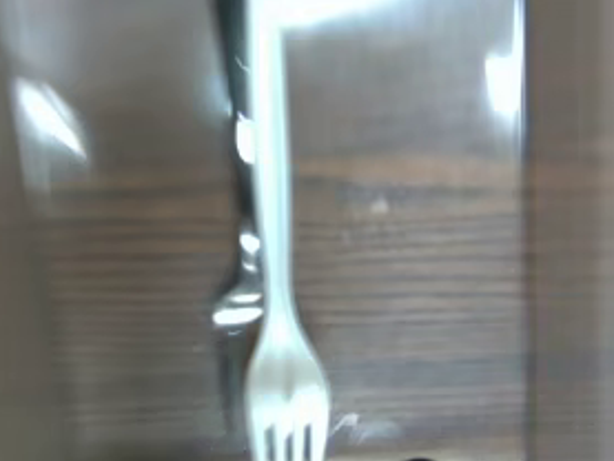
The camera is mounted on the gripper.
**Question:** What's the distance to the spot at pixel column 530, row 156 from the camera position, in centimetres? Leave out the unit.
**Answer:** 24.6

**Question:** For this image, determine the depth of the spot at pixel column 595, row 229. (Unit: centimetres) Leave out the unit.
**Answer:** 25.4

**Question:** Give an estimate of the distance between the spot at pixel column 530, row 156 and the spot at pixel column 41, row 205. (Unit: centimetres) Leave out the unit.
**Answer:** 16.1

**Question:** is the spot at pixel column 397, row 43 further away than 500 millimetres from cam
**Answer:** no

